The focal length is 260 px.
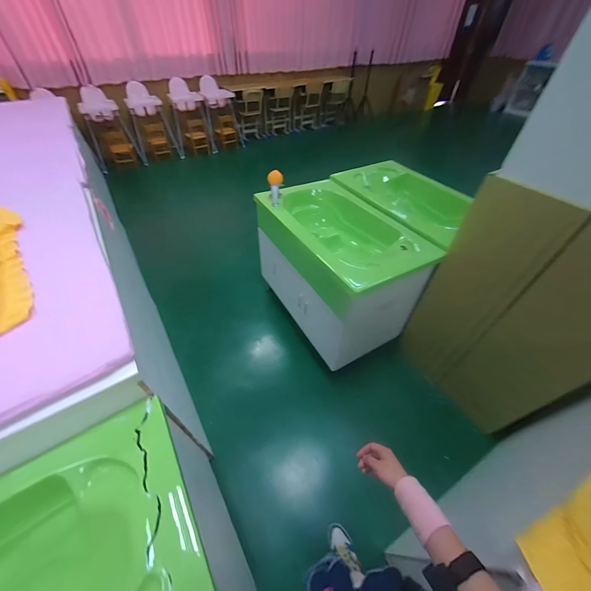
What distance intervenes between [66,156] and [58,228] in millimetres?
523

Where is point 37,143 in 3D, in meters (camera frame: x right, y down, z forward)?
(-1.832, -1.079, 1.856)

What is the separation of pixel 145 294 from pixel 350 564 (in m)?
1.754

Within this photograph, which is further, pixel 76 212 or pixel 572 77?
pixel 76 212

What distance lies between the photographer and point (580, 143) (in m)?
0.565

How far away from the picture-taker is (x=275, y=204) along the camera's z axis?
1.545 m

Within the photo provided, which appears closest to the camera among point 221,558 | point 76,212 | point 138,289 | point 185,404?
point 221,558

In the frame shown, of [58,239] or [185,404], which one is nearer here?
[185,404]

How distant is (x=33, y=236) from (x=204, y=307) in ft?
4.101

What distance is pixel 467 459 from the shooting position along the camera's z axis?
5.196 feet

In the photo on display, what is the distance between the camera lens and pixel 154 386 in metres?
1.438

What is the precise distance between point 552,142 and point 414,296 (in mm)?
981

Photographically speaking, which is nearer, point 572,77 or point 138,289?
point 572,77

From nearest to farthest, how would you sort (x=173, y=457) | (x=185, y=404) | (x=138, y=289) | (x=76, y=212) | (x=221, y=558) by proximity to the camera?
(x=173, y=457) < (x=221, y=558) < (x=185, y=404) < (x=138, y=289) < (x=76, y=212)

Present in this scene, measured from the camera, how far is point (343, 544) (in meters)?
1.029

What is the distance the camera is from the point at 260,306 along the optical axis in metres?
2.126

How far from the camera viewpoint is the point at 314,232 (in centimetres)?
168.7

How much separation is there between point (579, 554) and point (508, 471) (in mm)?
1458

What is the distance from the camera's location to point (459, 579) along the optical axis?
0.366 meters

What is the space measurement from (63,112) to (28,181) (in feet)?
2.143

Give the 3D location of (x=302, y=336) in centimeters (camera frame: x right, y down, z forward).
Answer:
(4.7, 28.8, 184.2)

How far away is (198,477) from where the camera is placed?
96.3 cm

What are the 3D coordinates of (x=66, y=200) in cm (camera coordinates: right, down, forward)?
(-161.0, -67.2, 183.6)
